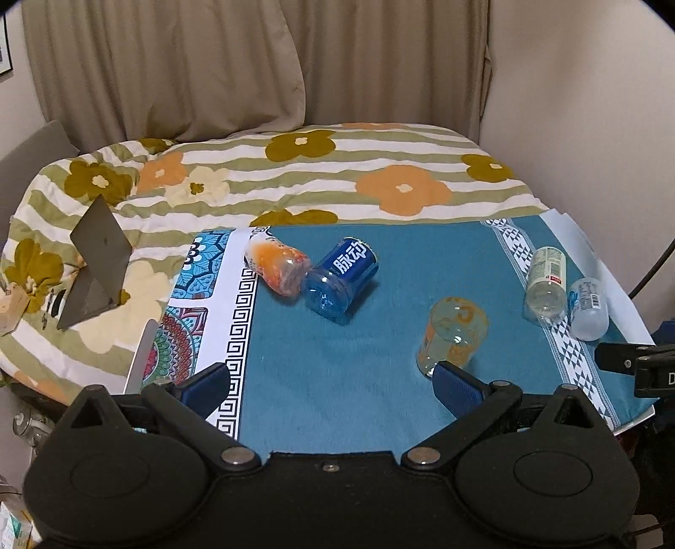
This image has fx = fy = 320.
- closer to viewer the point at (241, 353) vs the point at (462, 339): The point at (462, 339)
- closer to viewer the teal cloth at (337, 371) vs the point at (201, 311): The teal cloth at (337, 371)
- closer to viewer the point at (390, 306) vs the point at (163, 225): The point at (390, 306)
